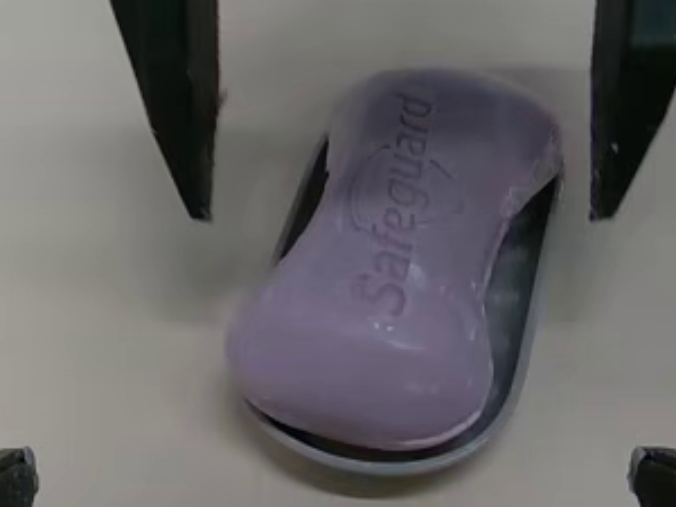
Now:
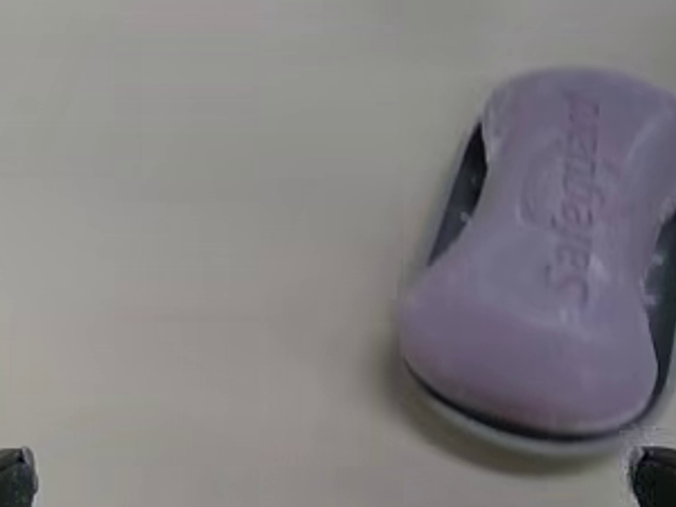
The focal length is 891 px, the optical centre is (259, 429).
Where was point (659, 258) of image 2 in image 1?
[517, 255]
